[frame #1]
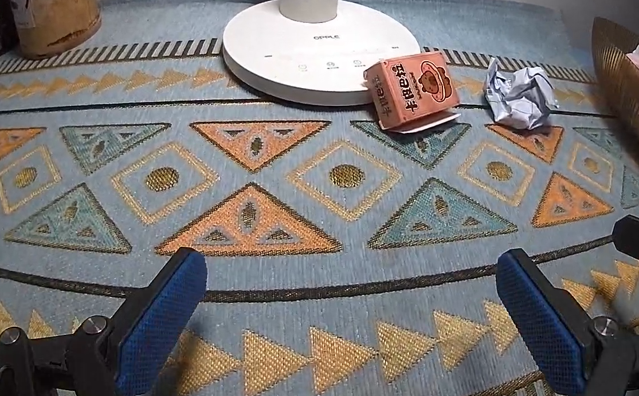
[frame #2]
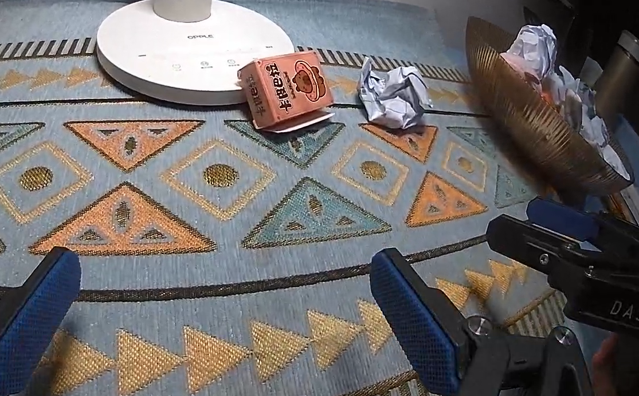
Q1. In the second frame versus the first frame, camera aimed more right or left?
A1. right

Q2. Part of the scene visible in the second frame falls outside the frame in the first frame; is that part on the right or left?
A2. right

